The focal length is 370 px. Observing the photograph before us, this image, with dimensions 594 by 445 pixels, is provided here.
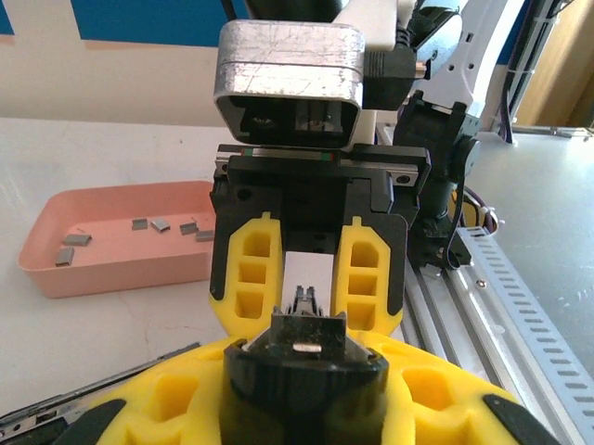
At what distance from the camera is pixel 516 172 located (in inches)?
24.15

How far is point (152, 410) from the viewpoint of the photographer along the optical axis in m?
0.06

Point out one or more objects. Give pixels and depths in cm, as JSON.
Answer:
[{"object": "salmon-pink tray", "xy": [121, 271], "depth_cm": 32.8}]

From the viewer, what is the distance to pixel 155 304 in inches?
13.40

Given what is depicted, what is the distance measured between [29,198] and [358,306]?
19.39 inches

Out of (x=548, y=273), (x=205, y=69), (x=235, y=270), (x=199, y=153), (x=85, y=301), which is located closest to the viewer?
(x=235, y=270)

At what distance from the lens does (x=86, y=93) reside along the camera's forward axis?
0.68m

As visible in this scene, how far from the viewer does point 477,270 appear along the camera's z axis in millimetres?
403

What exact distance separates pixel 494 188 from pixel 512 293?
0.800 feet

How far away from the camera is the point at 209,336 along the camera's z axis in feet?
1.04

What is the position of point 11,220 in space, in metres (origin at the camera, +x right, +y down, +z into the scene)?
(-0.337, -0.002, 0.425)

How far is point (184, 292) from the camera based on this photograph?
1.163 ft

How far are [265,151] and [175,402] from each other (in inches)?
4.39

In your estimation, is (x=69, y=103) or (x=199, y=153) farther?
(x=69, y=103)

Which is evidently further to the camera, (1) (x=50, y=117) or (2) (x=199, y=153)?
(1) (x=50, y=117)

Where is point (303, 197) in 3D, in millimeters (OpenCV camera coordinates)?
(2, -11, 164)

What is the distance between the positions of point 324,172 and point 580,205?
56.6cm

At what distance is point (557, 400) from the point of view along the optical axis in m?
0.28
